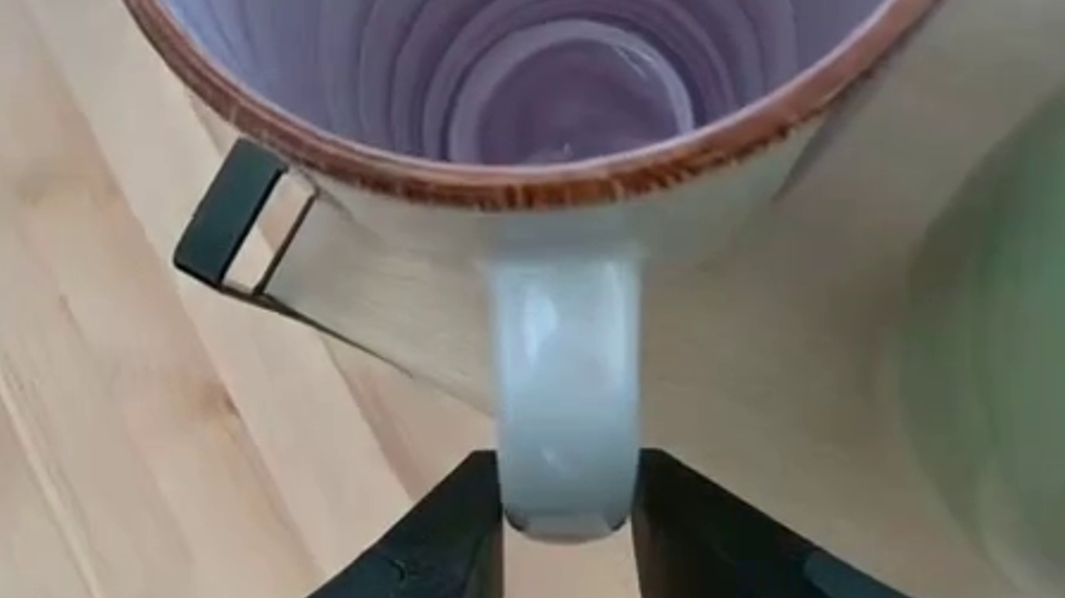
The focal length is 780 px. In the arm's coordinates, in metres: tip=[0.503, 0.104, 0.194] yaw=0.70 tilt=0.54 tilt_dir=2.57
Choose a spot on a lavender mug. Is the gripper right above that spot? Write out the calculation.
Lavender mug: pixel (546, 82)
Spot straight below the gripper: (577, 479)
Offset right in the image ≈ -0.005 m
Offset up in the image ≈ 0.066 m
Image right, in the arm's axes = (cos(yaw), sin(yaw)) = (cos(0.70), sin(0.70)) = (0.765, 0.644)
Image up, in the arm's axes = (-sin(yaw), cos(yaw)) = (-0.644, 0.765)
Move = offset right × image right + offset up × image up = -0.005 × (0.765, 0.644) + 0.066 × (-0.644, 0.765) = (-0.046, 0.047) m
New position = tip + move = (0.503, 0.104) + (-0.046, 0.047) = (0.457, 0.151) m
Length of the move = √((-0.046)² + 0.047²) = 0.066 m
Lined up (within 0.02 m)? 0.066 ≥ 0.02, so no
